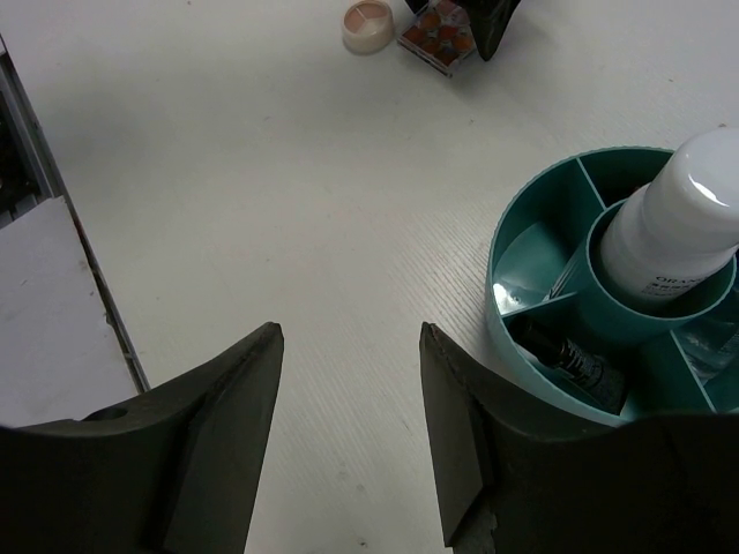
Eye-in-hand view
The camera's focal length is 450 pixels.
Would the black tube at [572, 361] need a longer hook than the white bottle at [676, 225] to pull it in to the camera? Answer in JSON.
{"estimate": "yes"}

In which direction, left or right, would the black tube at [572, 361] travel across the frame if it were brought toward the middle? Answer in JSON.
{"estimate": "left"}

If this photo were printed as a transparency, would the white bottle at [676, 225] appear on the right or left when viewed face-up? Answer in JSON.
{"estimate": "right"}

